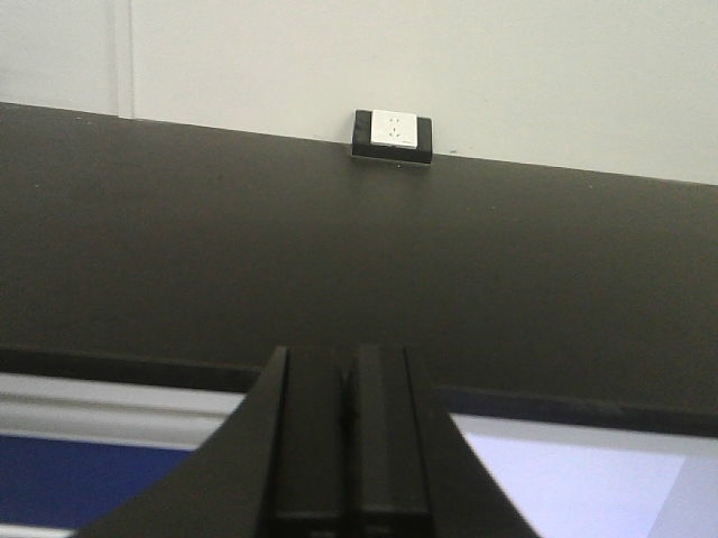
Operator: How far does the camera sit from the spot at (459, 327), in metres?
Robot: 0.489m.
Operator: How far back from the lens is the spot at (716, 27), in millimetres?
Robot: 999mm.
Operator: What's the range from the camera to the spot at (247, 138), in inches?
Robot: 40.0in.
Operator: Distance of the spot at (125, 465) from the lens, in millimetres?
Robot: 482mm.
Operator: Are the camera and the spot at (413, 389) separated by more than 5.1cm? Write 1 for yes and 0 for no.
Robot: 1
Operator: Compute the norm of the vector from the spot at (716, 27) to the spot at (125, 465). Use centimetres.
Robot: 115.8cm.
